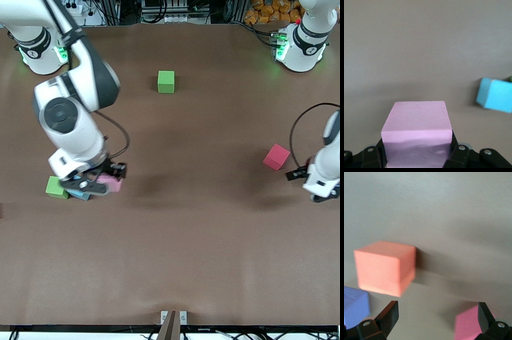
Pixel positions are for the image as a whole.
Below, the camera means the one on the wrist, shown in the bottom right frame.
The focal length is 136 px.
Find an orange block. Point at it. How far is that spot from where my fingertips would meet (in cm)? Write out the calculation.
Where the fingertips would meet: at (438, 308), depth ≈ 16.4 cm
Orange block: at (385, 266), depth ≈ 17.6 cm
Forward = object depth − fingertip depth = 17.6 − 16.4 = 1.2 cm
Right of the fingertips ≈ -7.0 cm
Down from the fingertips ≈ -5.0 cm
Straight-line distance = √(forward² + right² + down²) = √(1.2² + (-7.0)² + (-5.0)²) = 8.7 cm
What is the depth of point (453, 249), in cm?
21.5
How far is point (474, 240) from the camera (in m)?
0.205
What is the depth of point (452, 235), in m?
0.208
